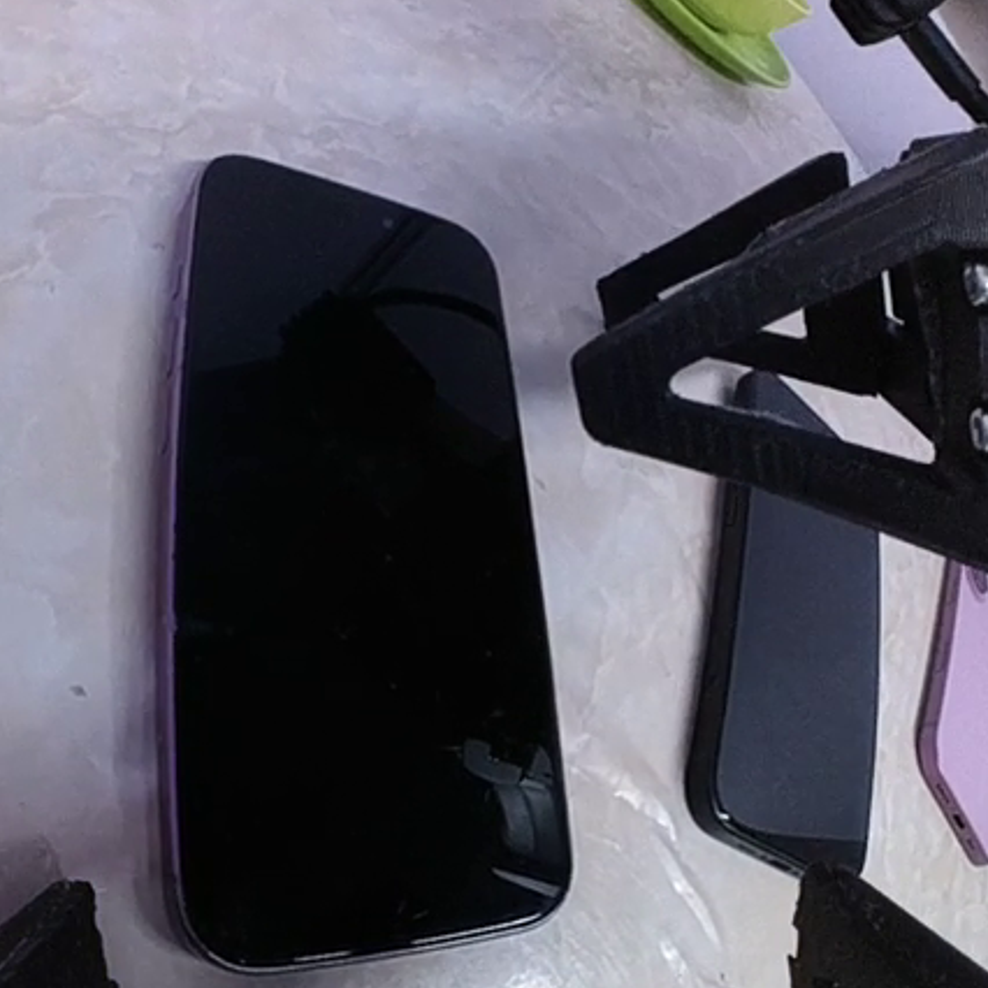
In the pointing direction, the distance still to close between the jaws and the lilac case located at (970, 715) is 14 cm.
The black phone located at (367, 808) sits 3 cm from the gripper's fingertips.
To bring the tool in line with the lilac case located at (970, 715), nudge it right.
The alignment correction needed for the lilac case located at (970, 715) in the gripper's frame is 20 cm right and 9 cm down.
